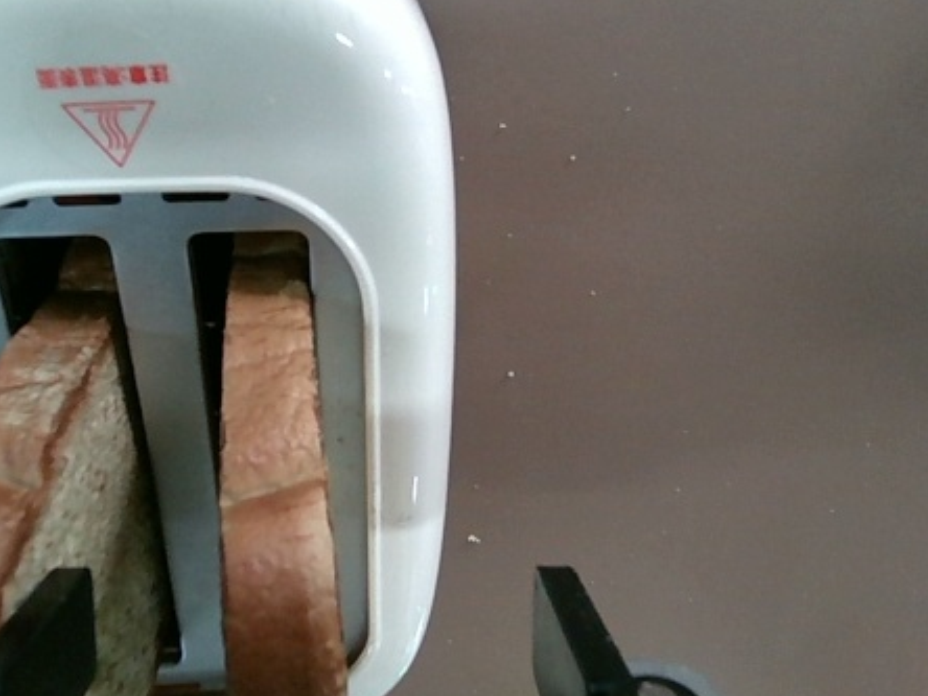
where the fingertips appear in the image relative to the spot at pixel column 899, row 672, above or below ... Above
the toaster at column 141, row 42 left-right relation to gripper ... Left
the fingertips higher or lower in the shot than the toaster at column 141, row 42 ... Lower
